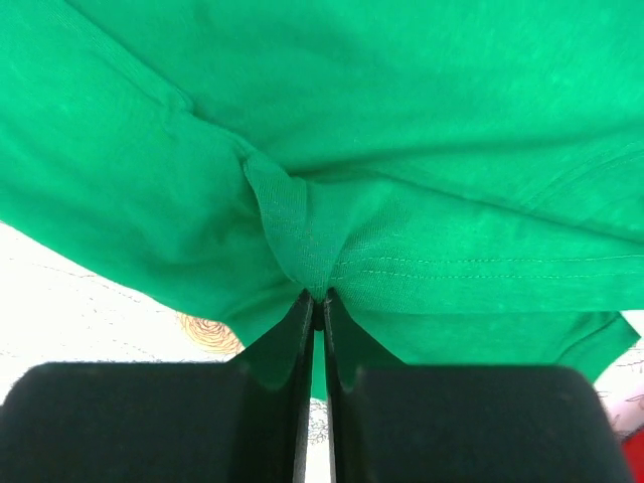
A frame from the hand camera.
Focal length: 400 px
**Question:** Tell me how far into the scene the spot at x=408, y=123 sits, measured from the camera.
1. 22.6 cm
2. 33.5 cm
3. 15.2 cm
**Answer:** 3. 15.2 cm

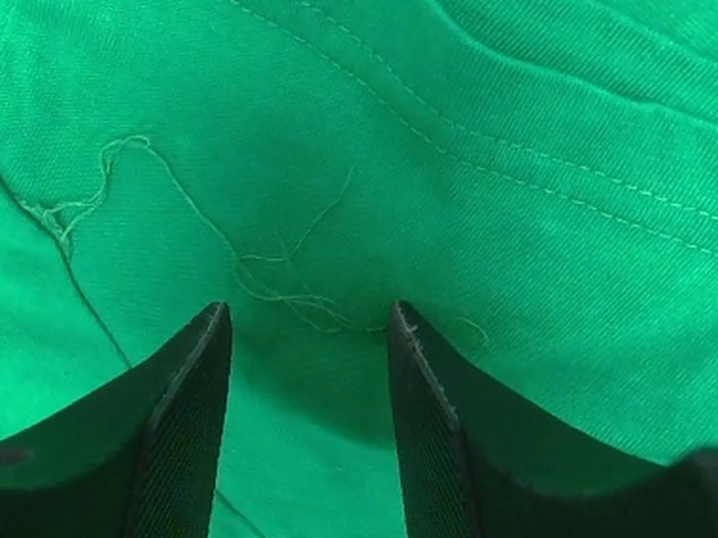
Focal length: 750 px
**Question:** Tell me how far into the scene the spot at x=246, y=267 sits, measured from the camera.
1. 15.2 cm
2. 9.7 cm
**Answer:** 1. 15.2 cm

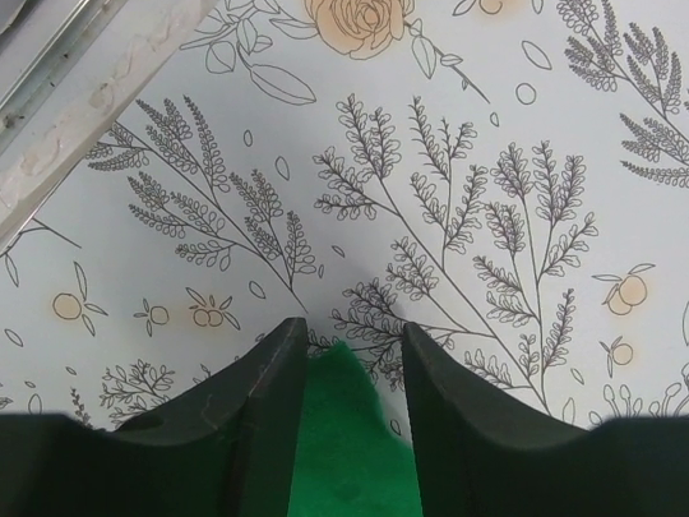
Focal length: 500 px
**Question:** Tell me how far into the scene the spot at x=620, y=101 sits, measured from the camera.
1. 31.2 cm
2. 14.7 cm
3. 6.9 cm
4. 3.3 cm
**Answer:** 2. 14.7 cm

